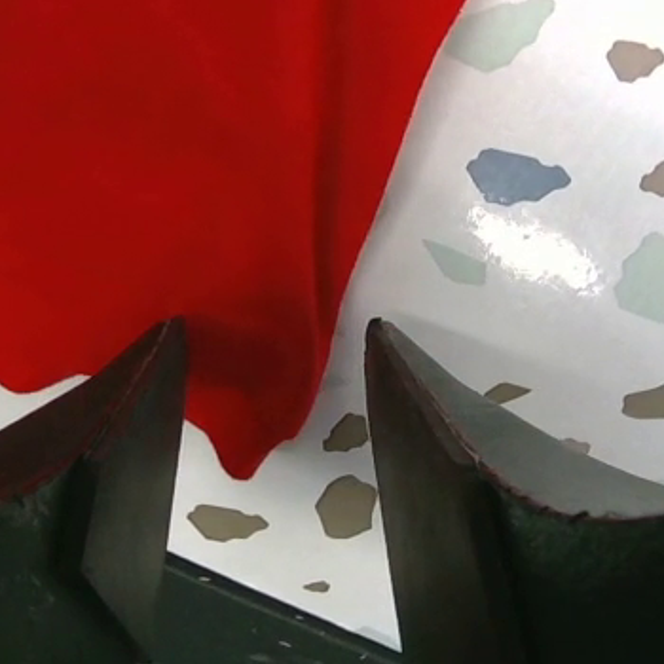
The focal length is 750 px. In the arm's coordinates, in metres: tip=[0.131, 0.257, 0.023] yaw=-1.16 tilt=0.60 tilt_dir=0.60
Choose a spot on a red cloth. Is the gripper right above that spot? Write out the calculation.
Red cloth: pixel (86, 44)
Going straight down, the gripper lands at: (279, 323)
Gap right in the picture ≈ -0.036 m
Gap up in the picture ≈ 0.057 m
Picture right, in the arm's axes = (cos(yaw), sin(yaw)) = (cos(-1.16), sin(-1.16)) = (0.399, -0.917)
Picture up, in the arm's axes = (-sin(yaw), cos(yaw)) = (0.917, 0.399)
Move = gap right × picture right + gap up × picture up = -0.036 × (0.399, -0.917) + 0.057 × (0.917, 0.399) = (0.038, 0.056) m
New position = tip + move = (0.131, 0.257) + (0.038, 0.056) = (0.169, 0.313) m
Length of the move = √(0.038² + 0.056²) = 0.068 m
Lined up (within 0.02 m)? 0.068 ≥ 0.02, so no
